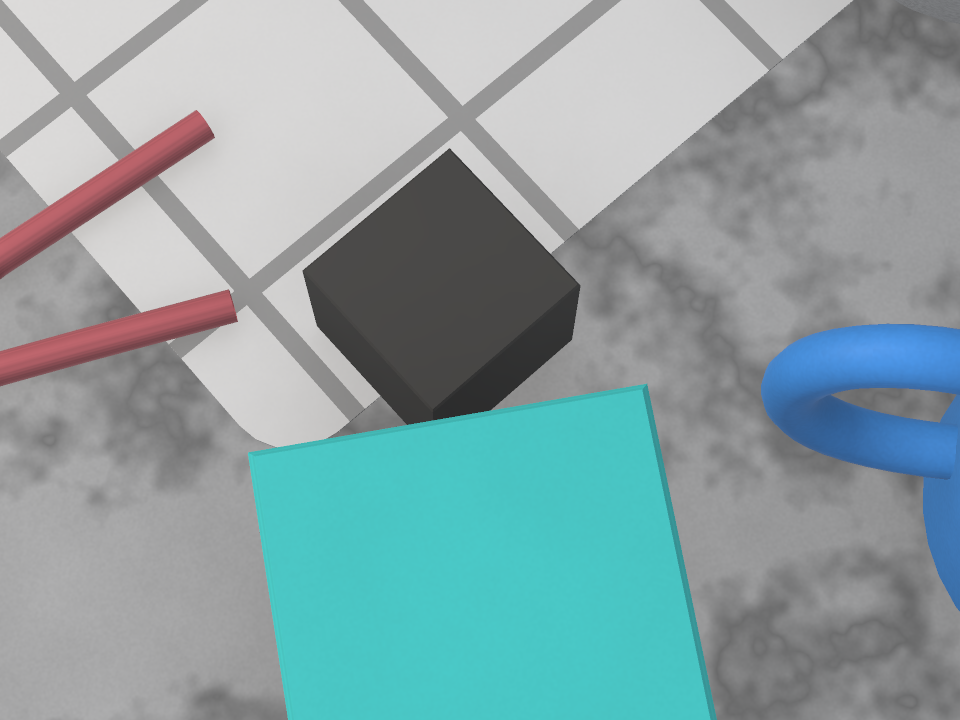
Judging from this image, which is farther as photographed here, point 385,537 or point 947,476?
point 947,476

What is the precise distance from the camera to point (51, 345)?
14.92 inches

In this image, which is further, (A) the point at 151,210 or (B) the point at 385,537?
(A) the point at 151,210

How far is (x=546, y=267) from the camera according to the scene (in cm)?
35.4

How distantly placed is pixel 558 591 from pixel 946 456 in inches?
3.29

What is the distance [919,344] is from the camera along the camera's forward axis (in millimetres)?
305

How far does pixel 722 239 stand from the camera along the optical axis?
1.286 feet

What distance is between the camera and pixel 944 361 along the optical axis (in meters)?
0.30

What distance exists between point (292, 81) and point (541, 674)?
0.480 feet

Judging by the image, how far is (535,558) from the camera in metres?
0.31

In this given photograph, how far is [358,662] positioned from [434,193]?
91 mm

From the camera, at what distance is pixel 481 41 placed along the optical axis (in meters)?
0.40

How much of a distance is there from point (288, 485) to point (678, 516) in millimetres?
92

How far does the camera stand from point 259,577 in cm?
37.4

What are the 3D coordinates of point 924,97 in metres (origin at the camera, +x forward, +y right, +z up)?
(0.400, 0.087, 0.052)

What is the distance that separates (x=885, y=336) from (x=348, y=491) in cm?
8.5

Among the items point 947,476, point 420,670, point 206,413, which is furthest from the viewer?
point 206,413

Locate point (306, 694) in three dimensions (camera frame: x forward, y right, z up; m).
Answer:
(0.305, -0.026, -0.050)

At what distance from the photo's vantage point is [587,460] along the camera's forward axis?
315 millimetres

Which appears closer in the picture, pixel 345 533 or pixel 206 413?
pixel 345 533

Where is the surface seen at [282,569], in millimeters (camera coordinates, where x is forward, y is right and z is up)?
(311, -30, -32)

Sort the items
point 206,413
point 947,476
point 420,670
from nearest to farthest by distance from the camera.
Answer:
point 420,670 → point 947,476 → point 206,413

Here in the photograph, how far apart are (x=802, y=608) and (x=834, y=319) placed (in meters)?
0.06
